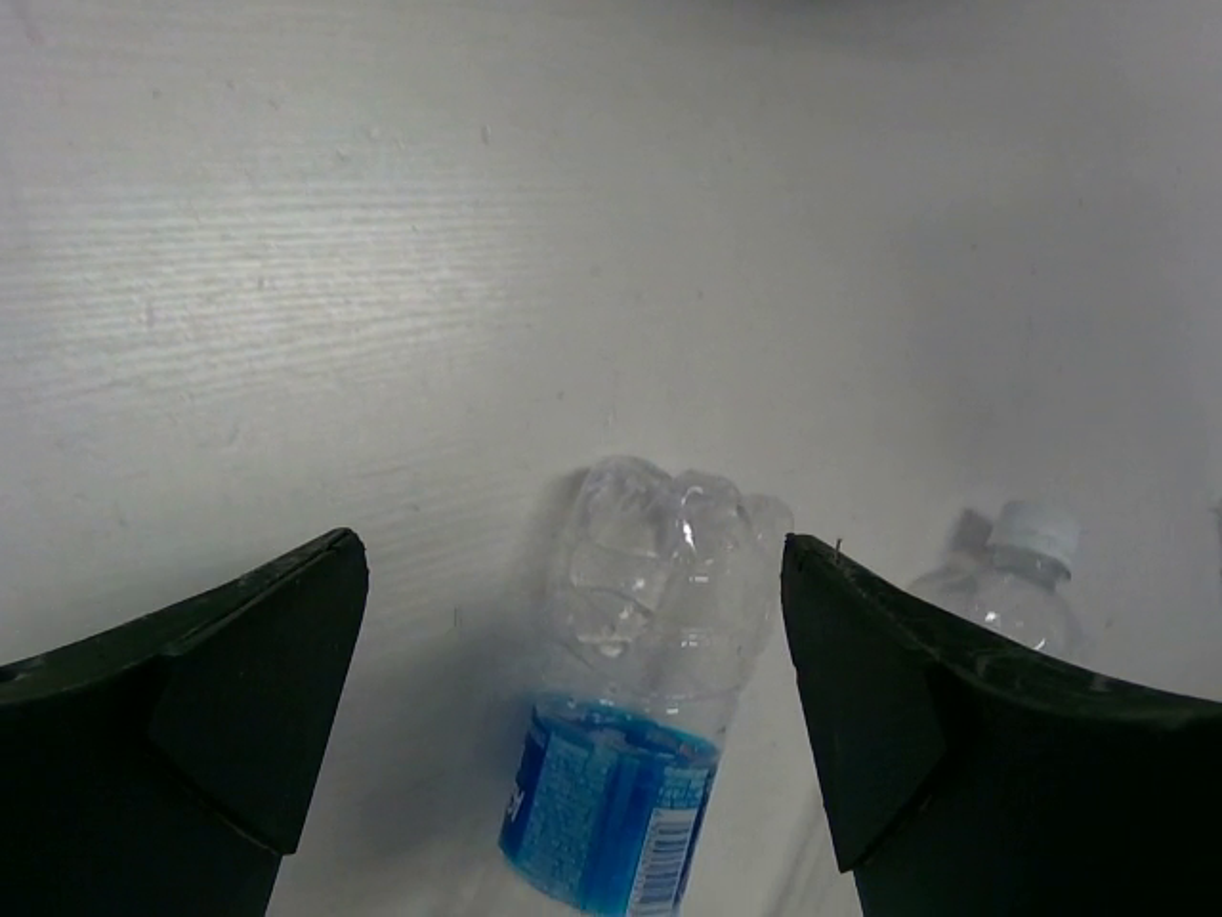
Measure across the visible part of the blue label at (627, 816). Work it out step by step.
Real span ≈ 5.2 cm
Opposite edges: (516, 787), (697, 835)
Apparent span = √((697 − 516)² + (835 − 787)²) = 187 px
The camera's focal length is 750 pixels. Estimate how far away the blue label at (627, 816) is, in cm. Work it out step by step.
Depth = focal length × real span ÷ apparent span = 750 × 5.2 ÷ 187 = 20.9 cm
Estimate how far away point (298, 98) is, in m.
0.212
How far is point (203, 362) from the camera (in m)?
0.204
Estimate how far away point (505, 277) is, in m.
0.238
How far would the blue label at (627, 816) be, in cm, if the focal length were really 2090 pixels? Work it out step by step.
Depth = focal length × real span ÷ apparent span = 2090 × 5.2 ÷ 187 = 58.1 cm
